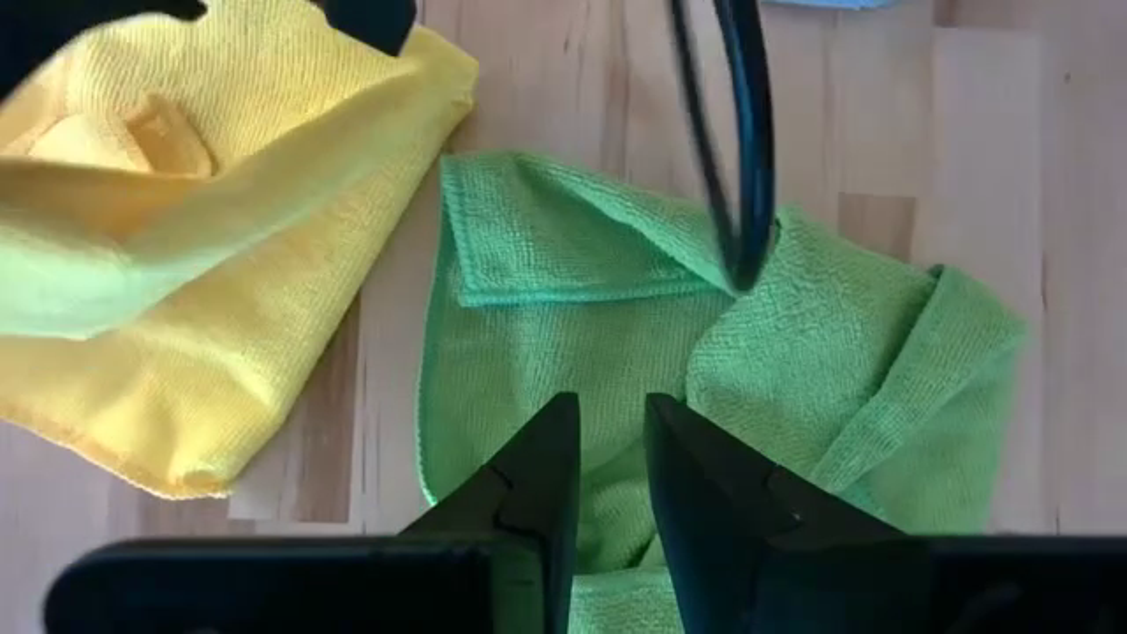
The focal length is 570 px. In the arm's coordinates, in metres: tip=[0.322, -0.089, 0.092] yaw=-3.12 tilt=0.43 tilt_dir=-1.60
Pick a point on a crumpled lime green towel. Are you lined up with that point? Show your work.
Crumpled lime green towel: at (705, 354)
Where the gripper would land: (590, 396)
Gap right in the picture ≈ 0.040 m
Gap up in the picture ≈ 0.015 m
Picture right, in the arm's axes = (cos(yaw), sin(yaw)) = (cos(-3.12), sin(-3.12)) = (-1.000, -0.022)
Picture up, in the arm's axes = (-sin(yaw), cos(yaw)) = (0.022, -1.000)
Move = gap right * picture right + gap up * picture up = 0.040 * (-1.000, -0.022) + 0.015 * (0.022, -1.000) = (-0.040, -0.016) m
Target = tip + move = (0.322, -0.089) + (-0.040, -0.016) = (0.282, -0.105) m
Length of the move = sqrt((-0.040)^2 + (-0.016)^2) = 0.043 m
Lined up (within 0.02 m)? 0.043 >= 0.02, so no
